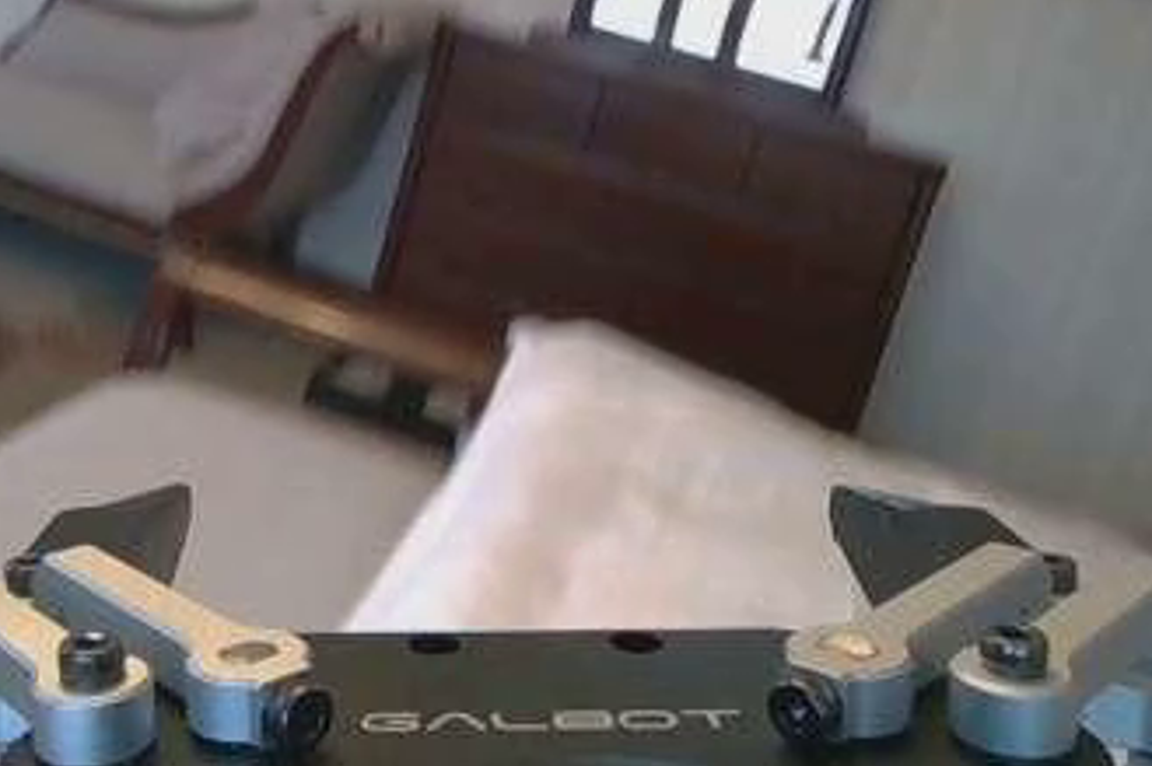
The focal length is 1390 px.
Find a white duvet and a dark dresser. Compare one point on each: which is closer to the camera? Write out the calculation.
White duvet: at (625, 491), depth ≈ 123.9 cm
Dark dresser: at (726, 222), depth ≈ 308.6 cm
Compare the depths: 123.9 < 308.6
Closer: white duvet
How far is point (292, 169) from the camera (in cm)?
310.1
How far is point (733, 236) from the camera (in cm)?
308.6
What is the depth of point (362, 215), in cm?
370.6
